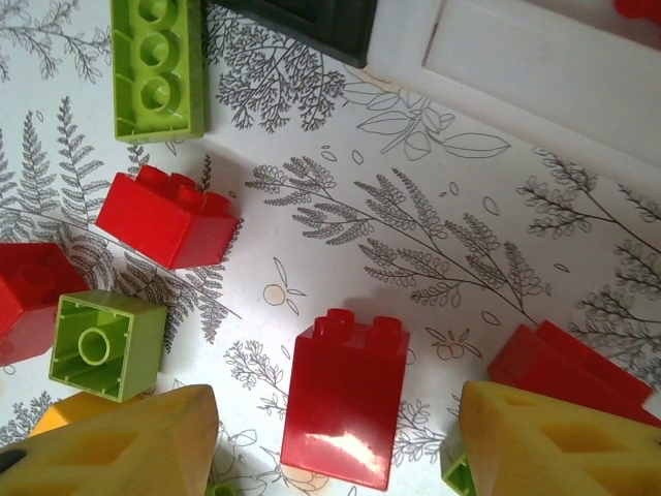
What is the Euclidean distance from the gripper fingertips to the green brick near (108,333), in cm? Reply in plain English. From the fingertips, the distance to the green brick near (108,333) comes to 9.5 centimetres.
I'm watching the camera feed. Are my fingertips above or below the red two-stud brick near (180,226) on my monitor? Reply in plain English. In the photo, the fingertips are below the red two-stud brick near (180,226).
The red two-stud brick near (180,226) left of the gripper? Yes
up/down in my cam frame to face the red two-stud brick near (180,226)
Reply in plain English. In the wrist camera frame, the gripper points at the red two-stud brick near (180,226) by going up.
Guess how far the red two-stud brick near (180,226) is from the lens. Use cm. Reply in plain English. The photo places the red two-stud brick near (180,226) at a depth of 12.3 centimetres.
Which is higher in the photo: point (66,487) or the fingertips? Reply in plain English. The fingertips are higher in the photo.
